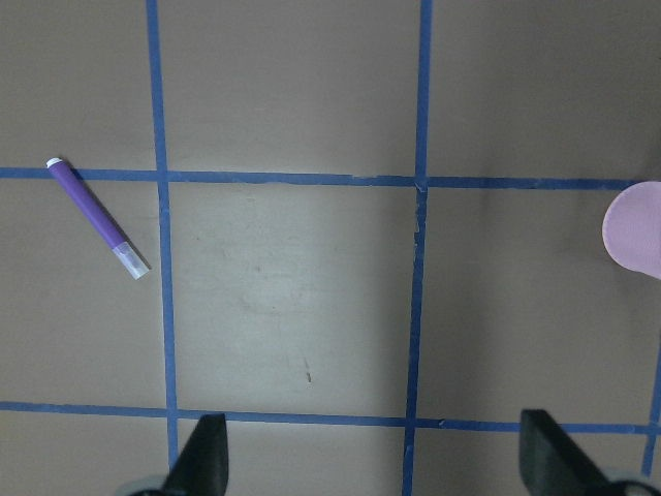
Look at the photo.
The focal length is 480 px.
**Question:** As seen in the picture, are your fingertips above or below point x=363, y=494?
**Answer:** The fingertips appear above point x=363, y=494 in the picture.

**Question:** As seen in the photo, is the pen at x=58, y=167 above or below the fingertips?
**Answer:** The pen at x=58, y=167 appears above the fingertips in the photo.

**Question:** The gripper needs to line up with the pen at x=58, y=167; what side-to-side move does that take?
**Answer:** Around 10.5 inches to the left.

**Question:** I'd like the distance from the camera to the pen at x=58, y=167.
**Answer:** Depth: 17.3 inches.

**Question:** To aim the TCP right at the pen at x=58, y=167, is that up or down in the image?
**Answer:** Shift up.

